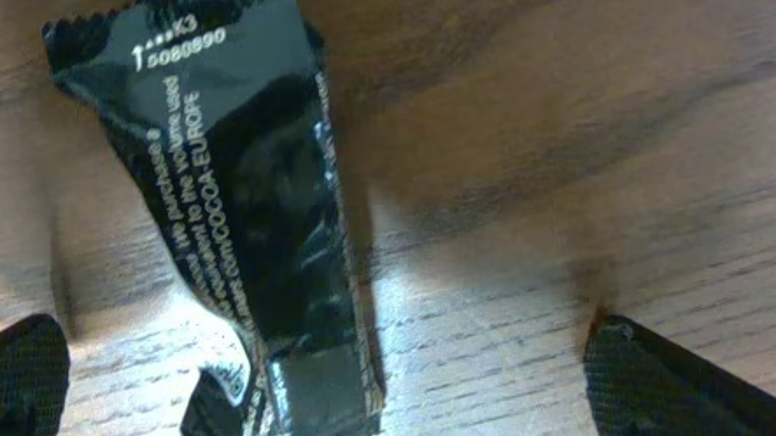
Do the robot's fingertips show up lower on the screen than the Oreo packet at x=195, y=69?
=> Yes.
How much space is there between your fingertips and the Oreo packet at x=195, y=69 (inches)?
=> The fingertips are 2.2 in from the Oreo packet at x=195, y=69.
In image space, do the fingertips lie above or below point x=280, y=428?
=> The fingertips appear above point x=280, y=428 in the image.
